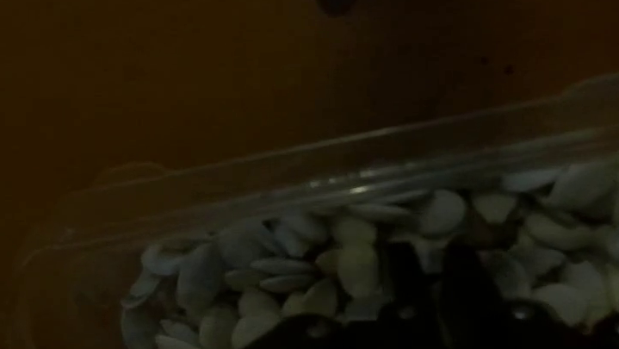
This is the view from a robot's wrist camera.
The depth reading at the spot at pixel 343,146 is 19.4 cm.
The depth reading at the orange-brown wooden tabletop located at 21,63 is 20.1 cm.
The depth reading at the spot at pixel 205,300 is 17.8 cm.
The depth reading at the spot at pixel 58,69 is 20.0 cm.
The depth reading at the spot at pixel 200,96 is 19.7 cm.
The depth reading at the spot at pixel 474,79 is 18.4 cm.
